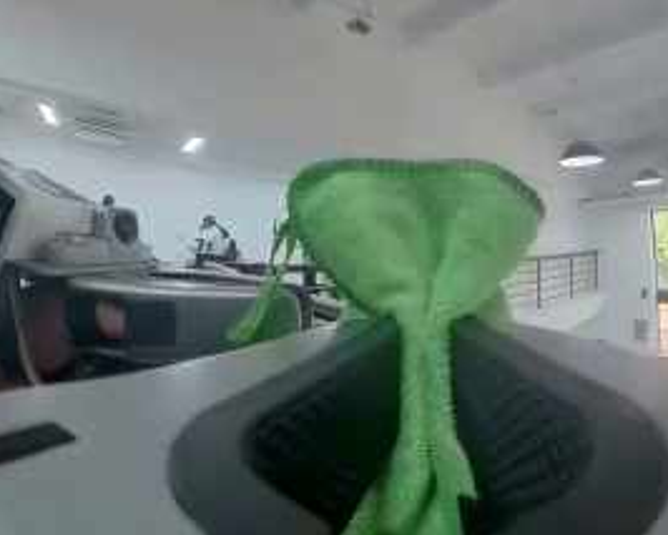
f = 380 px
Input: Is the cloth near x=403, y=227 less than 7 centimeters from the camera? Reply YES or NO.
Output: NO
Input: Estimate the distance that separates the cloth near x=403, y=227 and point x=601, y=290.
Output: ~711 centimeters
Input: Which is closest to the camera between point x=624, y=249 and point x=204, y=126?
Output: point x=204, y=126
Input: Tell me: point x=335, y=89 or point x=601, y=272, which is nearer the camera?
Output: point x=335, y=89
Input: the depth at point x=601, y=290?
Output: ~564 centimeters
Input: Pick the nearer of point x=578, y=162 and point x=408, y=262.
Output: point x=408, y=262
